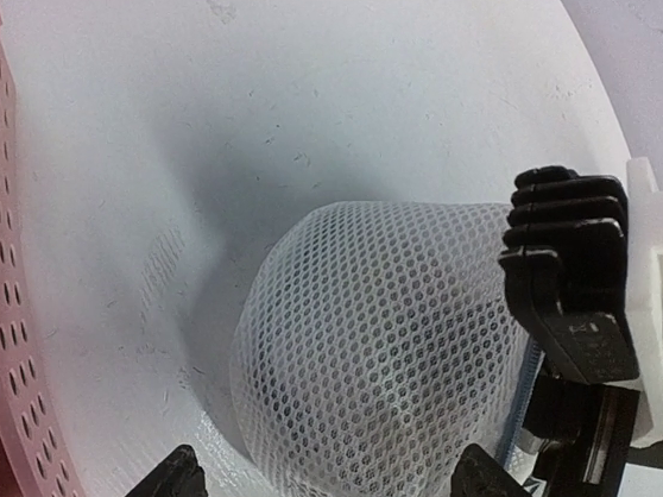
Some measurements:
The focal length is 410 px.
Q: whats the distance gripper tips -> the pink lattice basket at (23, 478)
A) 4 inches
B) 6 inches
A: A
